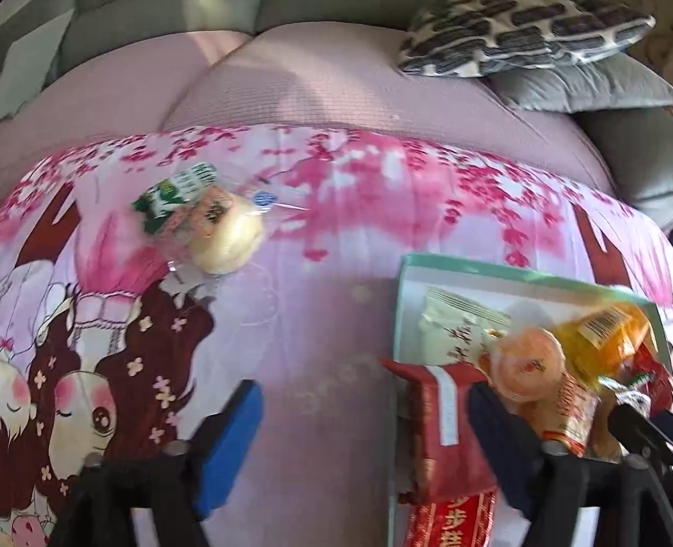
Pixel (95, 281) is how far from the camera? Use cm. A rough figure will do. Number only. 20
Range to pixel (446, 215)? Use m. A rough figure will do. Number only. 0.26
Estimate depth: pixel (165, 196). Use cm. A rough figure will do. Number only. 22
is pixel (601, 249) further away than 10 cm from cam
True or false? true
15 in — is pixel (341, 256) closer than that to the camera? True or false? true
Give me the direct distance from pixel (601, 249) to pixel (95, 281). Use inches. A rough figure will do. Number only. 20
